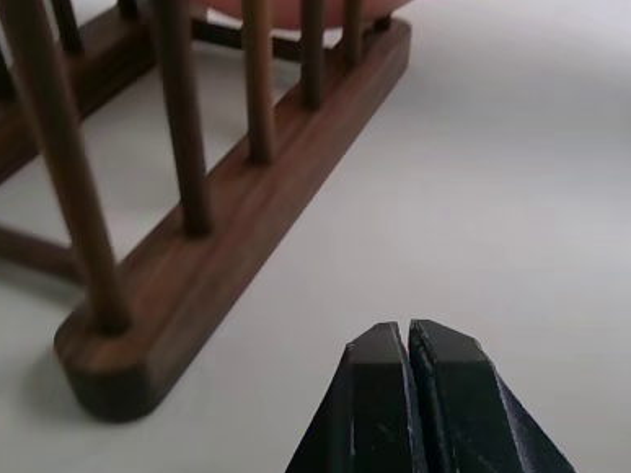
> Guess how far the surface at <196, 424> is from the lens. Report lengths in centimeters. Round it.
16 cm.
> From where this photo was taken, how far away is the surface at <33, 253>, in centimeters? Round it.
18 cm.
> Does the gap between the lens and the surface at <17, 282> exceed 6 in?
Yes.
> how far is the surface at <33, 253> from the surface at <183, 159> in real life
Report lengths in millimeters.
54 mm.
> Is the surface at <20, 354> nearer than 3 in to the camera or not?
No.
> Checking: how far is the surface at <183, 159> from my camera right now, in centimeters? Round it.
16 cm.
